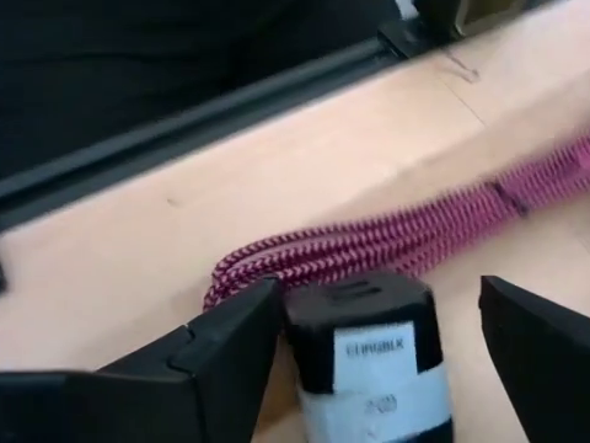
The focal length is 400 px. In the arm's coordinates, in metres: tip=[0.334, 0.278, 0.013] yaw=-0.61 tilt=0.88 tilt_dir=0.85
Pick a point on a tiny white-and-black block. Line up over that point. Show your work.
Tiny white-and-black block: at (369, 351)
Going straight down, the gripper lands at: (377, 291)
Error right in the picture ≈ -0.007 m
Error up in the picture ≈ -0.020 m
Picture right, in the arm's axes = (cos(yaw), sin(yaw)) = (cos(-0.61), sin(-0.61)) = (0.820, -0.573)
Picture up, in the arm's axes = (-sin(yaw), cos(yaw)) = (0.573, 0.820)
Move = error right × picture right + error up × picture up = -0.007 × (0.820, -0.573) + (-0.020) × (0.573, 0.820) = (-0.017, -0.012) m
Target = tip + move = (0.334, 0.278) + (-0.017, -0.012) = (0.317, 0.266) m
Length of the move = √((-0.017)² + (-0.012)²) = 0.021 m
Lined up already (within 0.02 m)? 0.021 ≥ 0.02, so no
